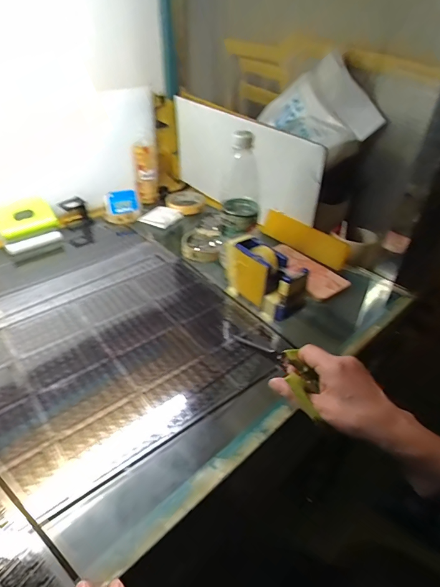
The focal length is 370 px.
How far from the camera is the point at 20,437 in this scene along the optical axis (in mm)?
393

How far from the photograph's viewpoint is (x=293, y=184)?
0.698m

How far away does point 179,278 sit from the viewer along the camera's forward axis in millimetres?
638

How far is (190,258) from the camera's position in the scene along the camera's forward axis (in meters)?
0.684

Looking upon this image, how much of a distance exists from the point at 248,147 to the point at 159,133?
0.474 m

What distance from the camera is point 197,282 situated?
62.8 centimetres

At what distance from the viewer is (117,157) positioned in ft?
3.191

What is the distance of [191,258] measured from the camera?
0.683 metres

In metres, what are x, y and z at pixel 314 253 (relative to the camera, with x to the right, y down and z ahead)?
(0.187, -0.079, 0.726)

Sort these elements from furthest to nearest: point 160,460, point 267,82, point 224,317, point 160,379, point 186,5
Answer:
1. point 186,5
2. point 267,82
3. point 224,317
4. point 160,379
5. point 160,460

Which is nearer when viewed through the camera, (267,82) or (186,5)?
(267,82)

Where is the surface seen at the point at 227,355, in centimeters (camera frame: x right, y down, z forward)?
(1.0, 8.4, 49.4)

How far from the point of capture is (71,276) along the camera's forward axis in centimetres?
63.8

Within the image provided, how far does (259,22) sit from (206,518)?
998mm

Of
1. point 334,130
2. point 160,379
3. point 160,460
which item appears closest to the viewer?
point 160,460

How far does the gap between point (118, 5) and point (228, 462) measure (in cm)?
89.4

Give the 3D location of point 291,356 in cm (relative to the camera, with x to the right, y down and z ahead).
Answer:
(7.9, 6.9, 40.1)

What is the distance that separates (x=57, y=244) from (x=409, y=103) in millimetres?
705

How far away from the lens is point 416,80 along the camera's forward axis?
0.566 m

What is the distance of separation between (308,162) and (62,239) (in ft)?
1.656

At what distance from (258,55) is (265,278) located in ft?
2.166

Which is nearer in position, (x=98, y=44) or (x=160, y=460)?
(x=160, y=460)
